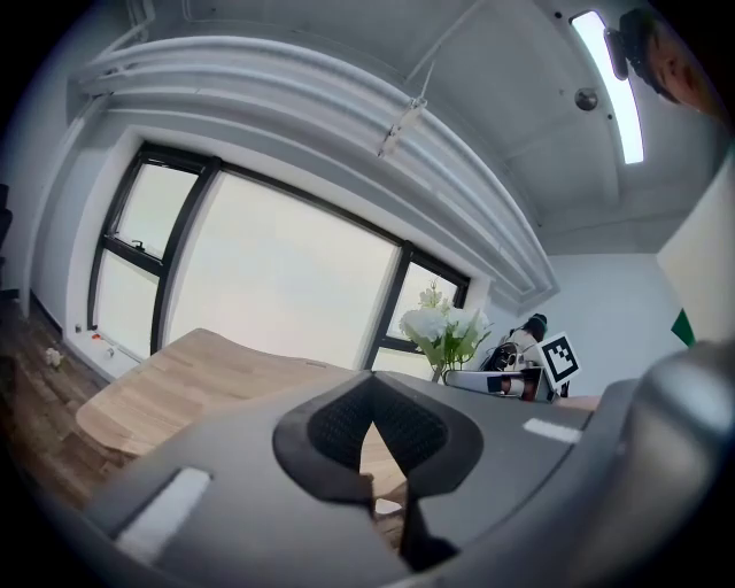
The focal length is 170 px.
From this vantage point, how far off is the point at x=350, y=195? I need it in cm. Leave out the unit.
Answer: 102.7
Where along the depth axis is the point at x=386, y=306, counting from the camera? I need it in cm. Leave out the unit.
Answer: 139.6
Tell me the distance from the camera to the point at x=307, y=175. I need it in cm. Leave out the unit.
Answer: 90.8
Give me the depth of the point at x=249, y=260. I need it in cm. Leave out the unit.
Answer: 107.4
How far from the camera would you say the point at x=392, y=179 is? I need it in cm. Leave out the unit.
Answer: 108.9
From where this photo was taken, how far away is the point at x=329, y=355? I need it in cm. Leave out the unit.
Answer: 133.3
